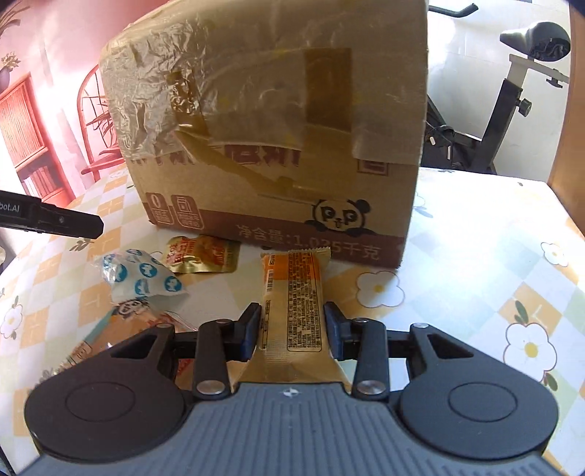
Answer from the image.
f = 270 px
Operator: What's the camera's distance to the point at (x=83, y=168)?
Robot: 0.737 m.
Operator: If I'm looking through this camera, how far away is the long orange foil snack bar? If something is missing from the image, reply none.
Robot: Close to 0.141 m.
